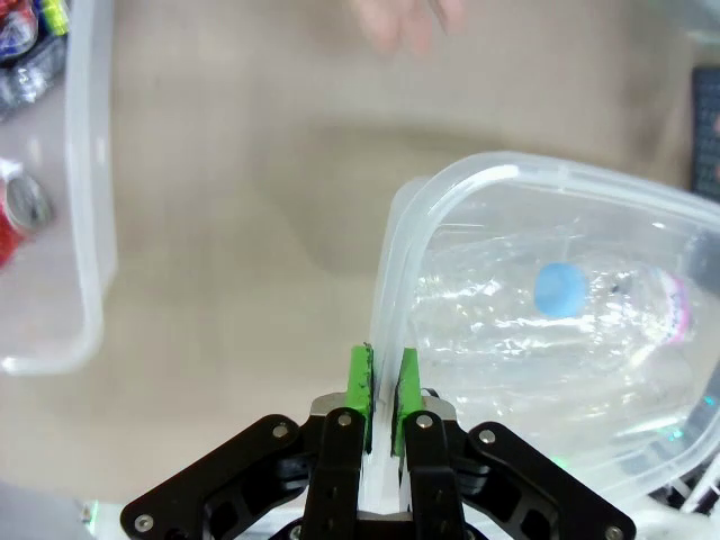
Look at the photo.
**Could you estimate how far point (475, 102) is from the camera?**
29.9 centimeters

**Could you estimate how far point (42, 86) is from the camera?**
21.5 centimeters

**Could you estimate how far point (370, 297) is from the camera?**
33.9 centimeters

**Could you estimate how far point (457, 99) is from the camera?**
29.5 centimeters

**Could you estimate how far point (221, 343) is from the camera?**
32.6 centimeters

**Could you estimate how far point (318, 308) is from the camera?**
33.4 centimeters

